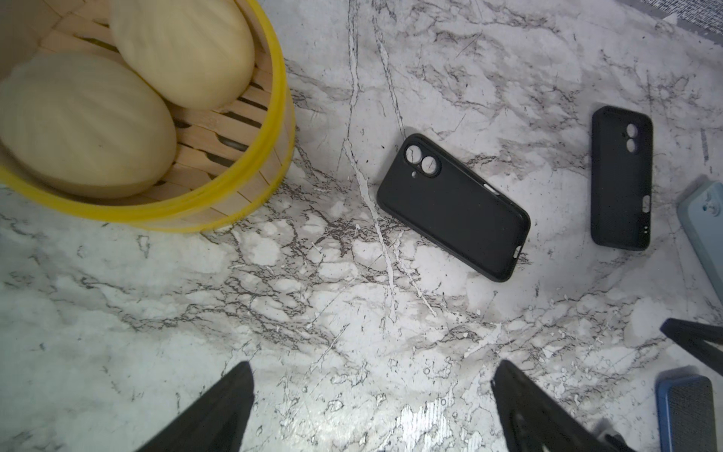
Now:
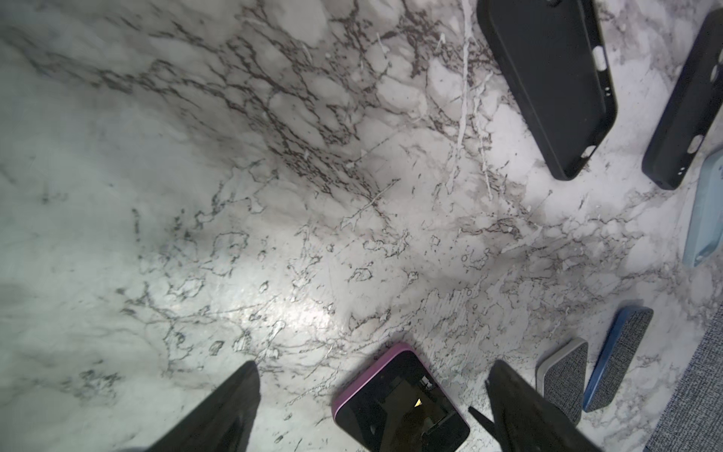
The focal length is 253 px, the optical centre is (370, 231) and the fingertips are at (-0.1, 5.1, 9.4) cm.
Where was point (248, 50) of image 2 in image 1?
[236, 281]
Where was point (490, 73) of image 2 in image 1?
[402, 231]
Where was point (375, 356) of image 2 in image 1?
out of view
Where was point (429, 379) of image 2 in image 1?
out of view
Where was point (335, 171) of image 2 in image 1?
[299, 333]
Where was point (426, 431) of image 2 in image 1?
out of view
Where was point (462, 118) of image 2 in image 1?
[388, 267]
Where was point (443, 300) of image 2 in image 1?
[418, 413]
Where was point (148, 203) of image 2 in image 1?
[185, 387]
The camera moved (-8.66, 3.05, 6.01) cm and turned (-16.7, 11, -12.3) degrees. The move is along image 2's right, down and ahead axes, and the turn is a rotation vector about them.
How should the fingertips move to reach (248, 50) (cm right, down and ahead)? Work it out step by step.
Match in image 1: (236, 281)
Lens distortion: small, but non-square pixels can throw off triangulation
Depth ≈ 11.3 cm
Right of the camera ≈ -5.5 cm
Down from the camera ≈ -7.6 cm
Offset = (right, down, depth) - fingertips = (-5.5, -7.6, 11.3) - (-0.1, 5.1, 9.4) = (-5.4, -12.7, 1.9) cm
Between the fingers? no
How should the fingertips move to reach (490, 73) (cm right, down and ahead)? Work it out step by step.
Match in image 1: (402, 231)
Lens distortion: small
With the camera's turn undone = (402, 231) rotated by (16.7, -11, 12.3) degrees = (361, 158)
Shift in x = 361 - 490 = -129 px
Pixels from centre = 361 - 370 = -9 px
Depth = (focal length · move right - pixels from centre · move ahead) / shift = (253 · (-8.66) - (-9) · 6.01) / (-129) = (-2190.98 - (-54.09)) / (-129) = -2136.89 / (-129) = 16.6 cm
Right of the camera ≈ 7.9 cm
Down from the camera ≈ -9.7 cm
Offset = (right, down, depth) - fingertips = (7.9, -9.7, 16.6) - (-0.1, 5.1, 9.4) = (8.0, -14.8, 7.2) cm
Between the fingers? no
